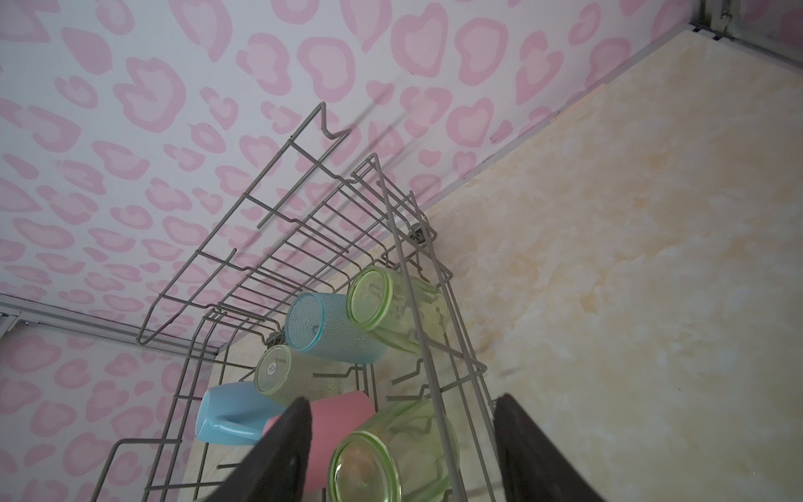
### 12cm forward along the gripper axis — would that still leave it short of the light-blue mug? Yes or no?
yes

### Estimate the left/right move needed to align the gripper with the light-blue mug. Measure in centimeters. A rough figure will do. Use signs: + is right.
-22

